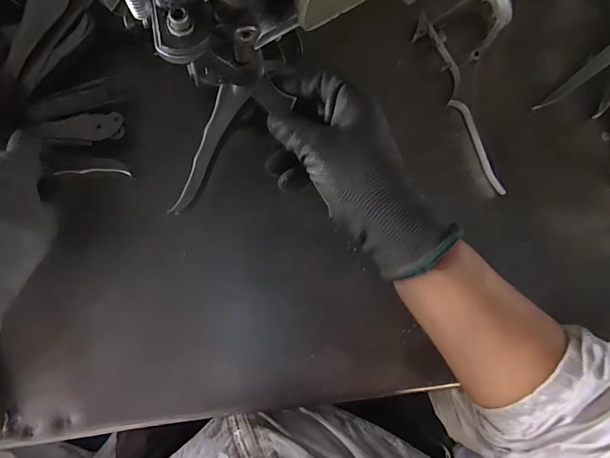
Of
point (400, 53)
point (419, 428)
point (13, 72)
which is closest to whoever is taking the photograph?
point (13, 72)

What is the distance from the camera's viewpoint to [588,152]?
0.409 metres

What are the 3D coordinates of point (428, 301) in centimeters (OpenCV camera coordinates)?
(8.0, 5.0, 27.6)

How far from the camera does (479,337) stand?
26.7 centimetres

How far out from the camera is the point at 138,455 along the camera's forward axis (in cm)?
42.2

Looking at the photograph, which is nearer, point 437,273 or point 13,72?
point 437,273

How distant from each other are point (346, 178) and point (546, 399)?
18.1 centimetres

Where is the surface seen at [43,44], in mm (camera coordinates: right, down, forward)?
(-223, -157, 311)

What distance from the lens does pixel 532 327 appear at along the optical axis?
0.885 feet

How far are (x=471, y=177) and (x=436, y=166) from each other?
0.105ft

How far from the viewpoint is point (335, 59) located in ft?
1.253

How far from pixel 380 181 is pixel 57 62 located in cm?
29.7

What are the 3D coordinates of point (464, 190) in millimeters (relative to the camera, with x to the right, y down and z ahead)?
(143, -35, 387)

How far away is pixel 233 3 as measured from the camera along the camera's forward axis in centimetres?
19.4

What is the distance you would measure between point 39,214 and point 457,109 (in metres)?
0.355

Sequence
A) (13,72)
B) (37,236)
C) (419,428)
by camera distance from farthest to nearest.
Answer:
(419,428)
(13,72)
(37,236)

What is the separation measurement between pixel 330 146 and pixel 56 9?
0.259 m

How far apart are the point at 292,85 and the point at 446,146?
16.4 cm

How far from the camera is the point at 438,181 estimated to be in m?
0.389

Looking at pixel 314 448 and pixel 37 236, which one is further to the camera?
pixel 314 448

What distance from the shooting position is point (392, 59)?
15.13 inches

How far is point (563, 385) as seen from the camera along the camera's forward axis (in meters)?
0.258

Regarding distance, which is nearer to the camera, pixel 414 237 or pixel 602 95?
pixel 414 237
